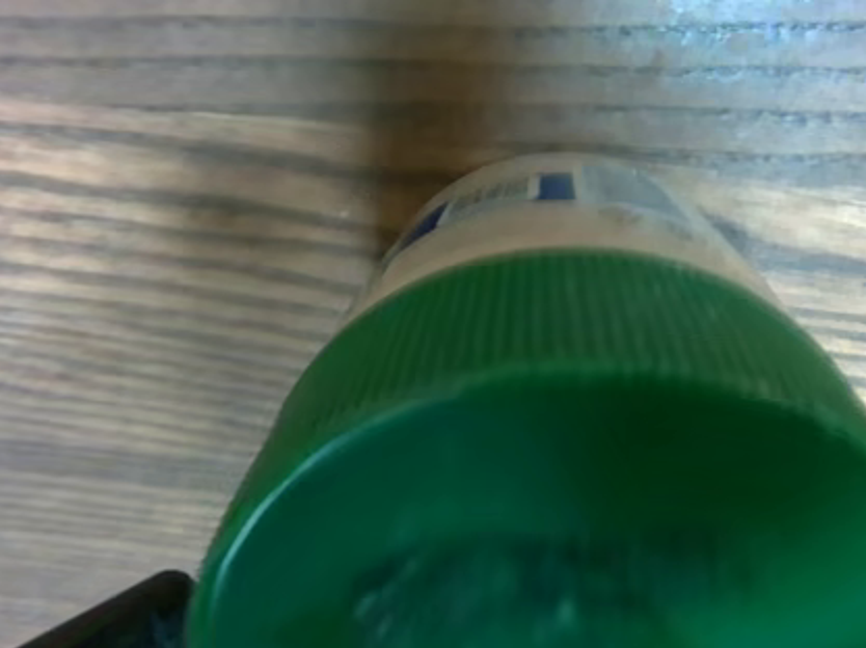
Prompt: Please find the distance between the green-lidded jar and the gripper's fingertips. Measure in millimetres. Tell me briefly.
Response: From the end effector fingertips to the green-lidded jar it is 50 mm.

